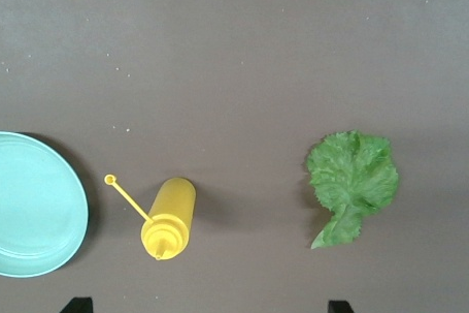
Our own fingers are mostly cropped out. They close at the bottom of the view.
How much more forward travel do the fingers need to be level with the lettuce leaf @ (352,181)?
The lettuce leaf @ (352,181) lies ahead of the gripper tips, along the gripper axis, by 35.1 cm.

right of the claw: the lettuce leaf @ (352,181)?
Yes

